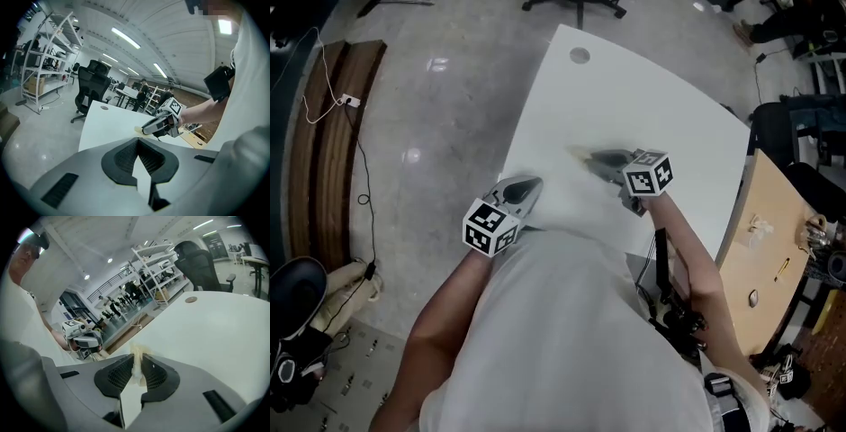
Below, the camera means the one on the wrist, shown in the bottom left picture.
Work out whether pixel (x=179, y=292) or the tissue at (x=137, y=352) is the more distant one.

pixel (x=179, y=292)

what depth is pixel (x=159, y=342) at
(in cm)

approx. 19.4cm

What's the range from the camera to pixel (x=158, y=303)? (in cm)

approx. 231.7cm

